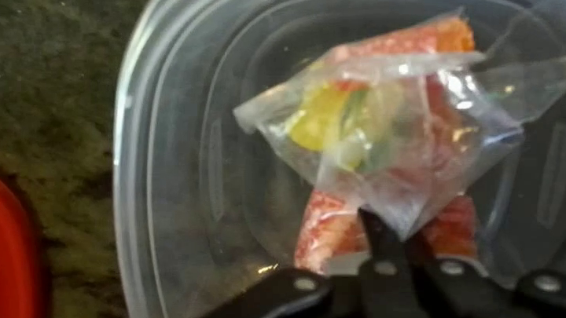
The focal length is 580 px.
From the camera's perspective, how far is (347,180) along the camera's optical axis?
16.1 cm

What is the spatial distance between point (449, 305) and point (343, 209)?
5.2 centimetres

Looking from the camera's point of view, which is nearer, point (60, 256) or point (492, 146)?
point (492, 146)

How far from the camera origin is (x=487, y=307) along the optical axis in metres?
0.107

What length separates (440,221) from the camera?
6.06 inches

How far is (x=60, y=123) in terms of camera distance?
0.233m

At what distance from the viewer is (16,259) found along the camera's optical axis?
24.3cm

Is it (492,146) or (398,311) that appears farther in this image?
(492,146)

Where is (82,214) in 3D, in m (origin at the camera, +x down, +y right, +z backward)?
(0.024, -0.086, -0.247)

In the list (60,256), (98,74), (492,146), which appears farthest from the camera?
(60,256)

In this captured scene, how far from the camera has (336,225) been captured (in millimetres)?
159

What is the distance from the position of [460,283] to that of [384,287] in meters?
0.017

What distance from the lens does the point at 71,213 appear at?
247mm

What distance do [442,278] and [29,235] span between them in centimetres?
18.7

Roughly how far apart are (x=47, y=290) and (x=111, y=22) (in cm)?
12.7

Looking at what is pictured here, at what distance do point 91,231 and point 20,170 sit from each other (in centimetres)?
3.9

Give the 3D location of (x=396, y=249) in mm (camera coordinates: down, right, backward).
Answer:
(22, 28, -140)

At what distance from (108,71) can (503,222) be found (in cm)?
16.9

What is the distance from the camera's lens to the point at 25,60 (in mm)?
224

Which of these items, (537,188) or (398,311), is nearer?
(398,311)

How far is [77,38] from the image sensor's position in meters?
0.221

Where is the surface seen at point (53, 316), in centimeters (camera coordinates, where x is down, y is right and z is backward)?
(7.4, -10.7, -26.5)

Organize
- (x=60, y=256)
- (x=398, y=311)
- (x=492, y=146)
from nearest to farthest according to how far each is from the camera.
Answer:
(x=398, y=311) → (x=492, y=146) → (x=60, y=256)
